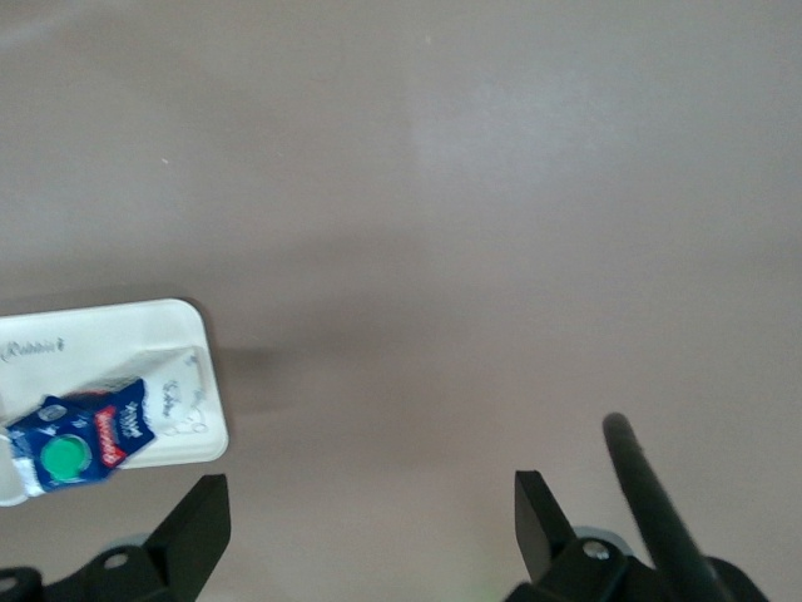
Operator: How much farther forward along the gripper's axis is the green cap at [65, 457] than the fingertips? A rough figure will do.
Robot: Something like 24 centimetres.
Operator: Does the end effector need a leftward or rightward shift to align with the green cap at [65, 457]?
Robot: Going by the photo, left.
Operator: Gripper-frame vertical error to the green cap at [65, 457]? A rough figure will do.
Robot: The gripper should go 10 centimetres down.
